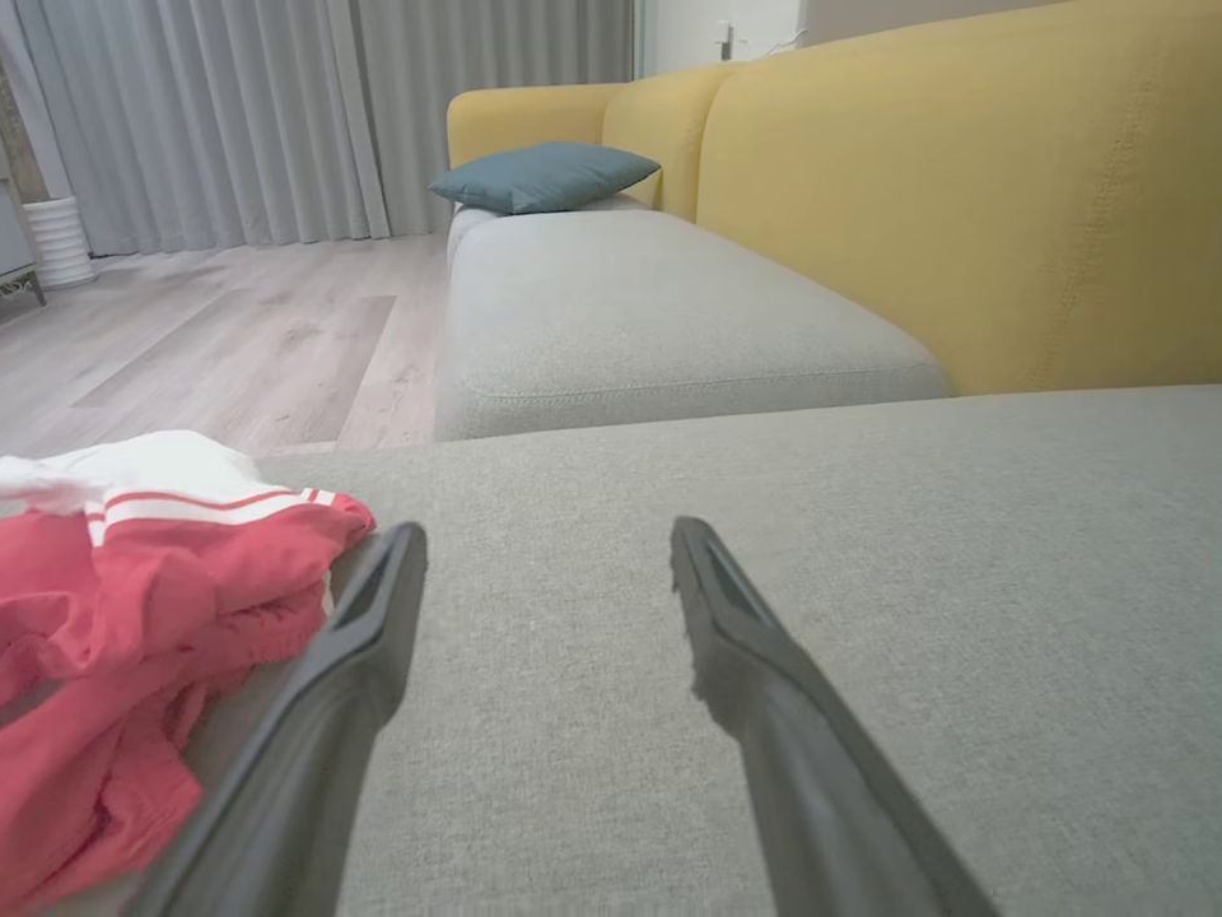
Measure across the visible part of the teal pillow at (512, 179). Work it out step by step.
True span: about 65.5 cm
Endpoints: (430, 186), (657, 169)
Span in the image = sqrt((657 - 430)^2 + (186 - 169)^2) = 228 px
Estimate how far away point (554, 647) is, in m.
0.265
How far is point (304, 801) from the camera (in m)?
0.062
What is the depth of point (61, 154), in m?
3.180
